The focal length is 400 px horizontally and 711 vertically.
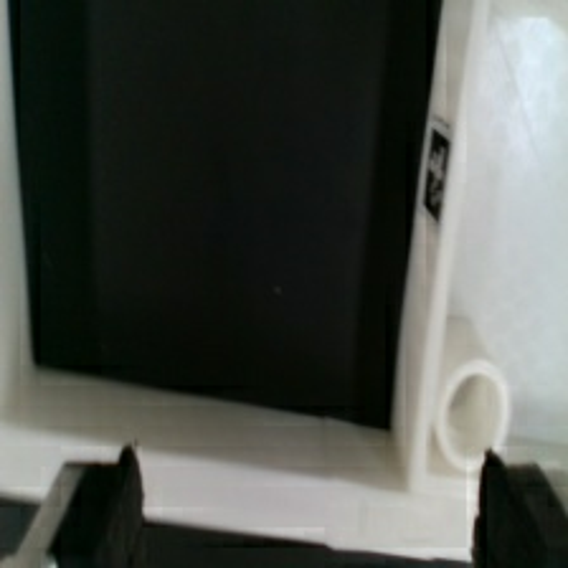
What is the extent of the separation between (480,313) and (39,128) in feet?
0.707

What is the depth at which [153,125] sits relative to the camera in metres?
0.183

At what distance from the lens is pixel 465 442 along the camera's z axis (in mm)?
193

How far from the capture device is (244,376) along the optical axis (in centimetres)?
20.9

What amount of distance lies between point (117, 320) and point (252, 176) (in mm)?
80

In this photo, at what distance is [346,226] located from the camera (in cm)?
19.4

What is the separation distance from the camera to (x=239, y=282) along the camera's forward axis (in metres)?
0.199

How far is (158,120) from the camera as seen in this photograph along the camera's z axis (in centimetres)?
18.2

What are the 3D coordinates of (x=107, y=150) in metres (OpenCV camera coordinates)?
(-0.083, -0.033, 0.185)

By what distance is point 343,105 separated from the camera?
0.182 m

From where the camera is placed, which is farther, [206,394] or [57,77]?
[206,394]

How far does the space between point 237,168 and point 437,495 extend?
0.130 meters

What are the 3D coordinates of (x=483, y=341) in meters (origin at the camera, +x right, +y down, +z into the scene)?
(0.096, 0.017, 0.198)

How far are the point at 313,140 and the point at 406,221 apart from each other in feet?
0.167

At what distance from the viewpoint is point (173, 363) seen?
207mm

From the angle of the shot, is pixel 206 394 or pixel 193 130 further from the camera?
pixel 206 394

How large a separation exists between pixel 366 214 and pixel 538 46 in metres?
0.085

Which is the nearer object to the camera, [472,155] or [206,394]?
[472,155]

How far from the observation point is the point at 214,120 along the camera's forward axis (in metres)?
0.183

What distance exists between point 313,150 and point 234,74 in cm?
4.0

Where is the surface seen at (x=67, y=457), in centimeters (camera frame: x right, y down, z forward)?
(-10.4, 4.7, 18.9)
